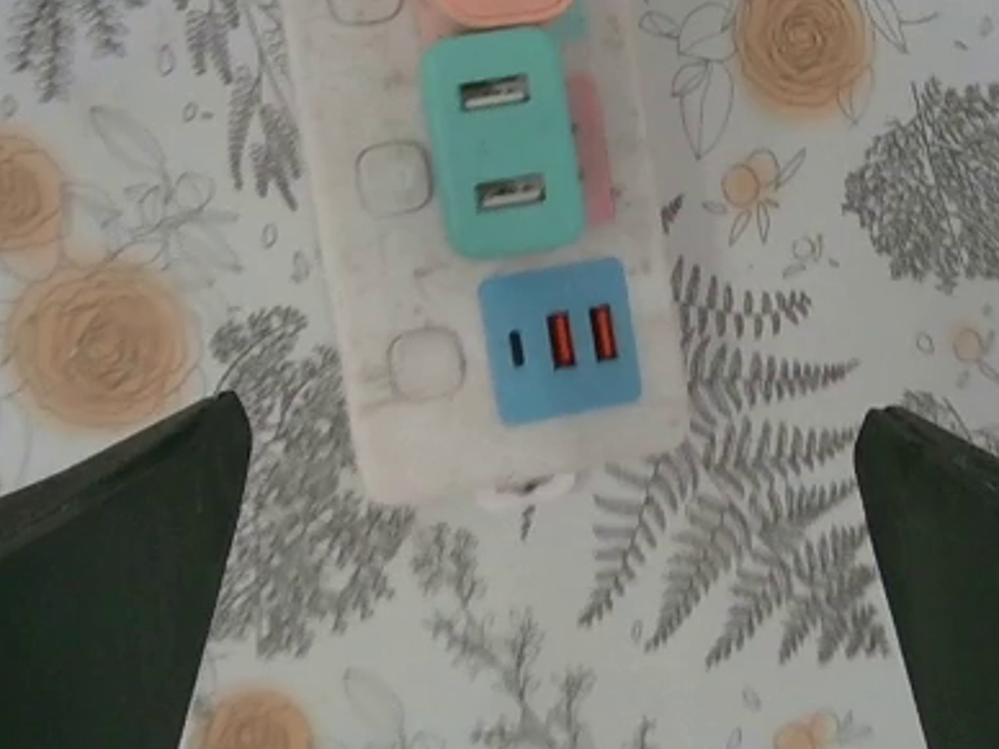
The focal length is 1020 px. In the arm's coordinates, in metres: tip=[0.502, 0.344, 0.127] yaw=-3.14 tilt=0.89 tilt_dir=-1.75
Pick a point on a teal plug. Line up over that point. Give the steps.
Teal plug: pixel (495, 86)
Spot straight below the gripper: (476, 380)
Gap right in the image ≈ -0.003 m
Gap up in the image ≈ 0.057 m
Image right, in the arm's axes = (cos(yaw), sin(yaw)) = (cos(-3.14), sin(-3.14)) = (-1.000, -0.002)
Image up, in the arm's axes = (-sin(yaw), cos(yaw)) = (0.002, -1.000)
Move = gap right · image right + gap up · image up = -0.003 · (-1.000, -0.002) + 0.057 · (0.002, -1.000) = (0.003, -0.057) m
Target = tip + move = (0.502, 0.344) + (0.003, -0.057) = (0.505, 0.287) m
Distance to move = √(0.003² + (-0.057)²) = 0.057 m
Lined up to begin with (within 0.02 m)? 0.057 ≥ 0.02, so no
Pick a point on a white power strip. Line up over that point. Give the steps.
White power strip: pixel (428, 428)
Spot straight below the gripper: (476, 380)
Gap right in the image ≈ -0.010 m
Gap up in the image ≈ -0.011 m
Image right, in the arm's axes = (cos(yaw), sin(yaw)) = (cos(-3.14), sin(-3.14)) = (-1.000, -0.002)
Image up, in the arm's axes = (-sin(yaw), cos(yaw)) = (0.002, -1.000)
Move = gap right · image right + gap up · image up = -0.010 · (-1.000, -0.002) + (-0.011) · (0.002, -1.000) = (0.010, 0.011) m
Target = tip + move = (0.502, 0.344) + (0.010, 0.011) = (0.512, 0.355) m
Distance to move = √(0.010² + 0.011²) = 0.015 m
Lined up to begin with (within 0.02 m)? 0.015 < 0.02, so yes
